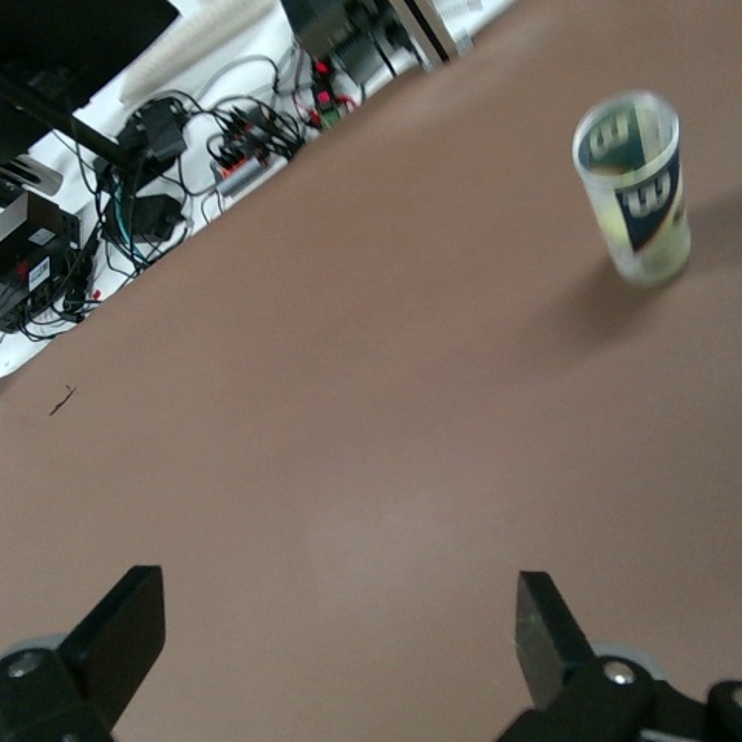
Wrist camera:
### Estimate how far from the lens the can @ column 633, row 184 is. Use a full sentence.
From the viewpoint of this photo, the can @ column 633, row 184 is 44.9 centimeters away.

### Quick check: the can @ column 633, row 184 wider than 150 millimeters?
nope

